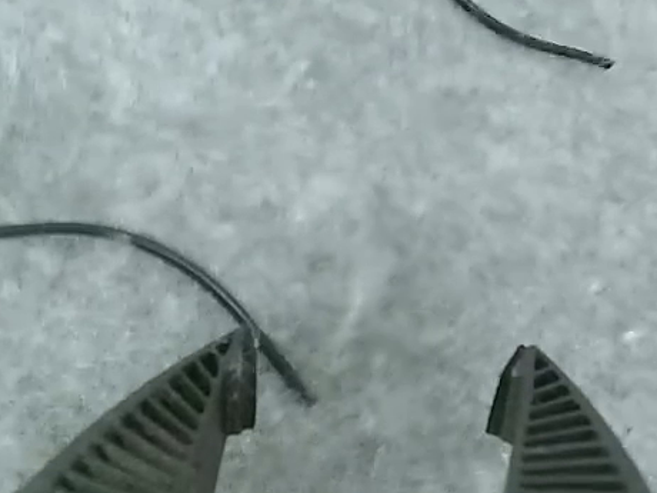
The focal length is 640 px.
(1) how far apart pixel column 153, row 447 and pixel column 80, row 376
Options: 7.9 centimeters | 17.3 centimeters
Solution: 7.9 centimeters
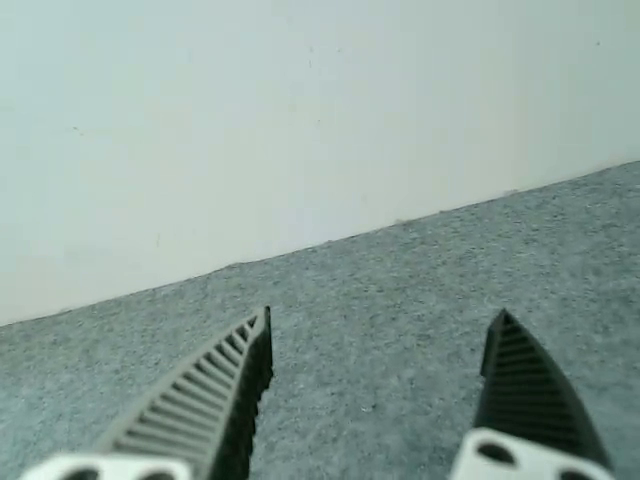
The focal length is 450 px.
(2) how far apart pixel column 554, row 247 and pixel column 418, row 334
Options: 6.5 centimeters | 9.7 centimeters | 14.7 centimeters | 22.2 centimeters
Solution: 14.7 centimeters
